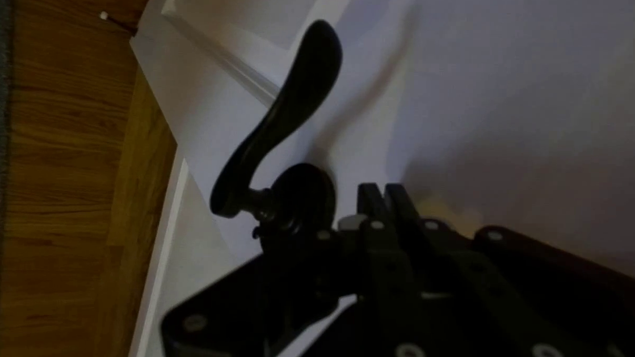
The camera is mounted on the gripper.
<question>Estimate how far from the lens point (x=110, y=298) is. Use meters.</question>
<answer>1.290 m</answer>
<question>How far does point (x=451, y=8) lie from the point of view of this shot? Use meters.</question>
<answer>0.196 m</answer>
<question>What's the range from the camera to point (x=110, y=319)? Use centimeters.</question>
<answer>132.7 cm</answer>
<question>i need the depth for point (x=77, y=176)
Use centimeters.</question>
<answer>105.8 cm</answer>
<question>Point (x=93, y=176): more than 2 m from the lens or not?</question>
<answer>nope</answer>
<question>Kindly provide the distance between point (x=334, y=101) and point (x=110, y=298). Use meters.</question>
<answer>1.335 m</answer>
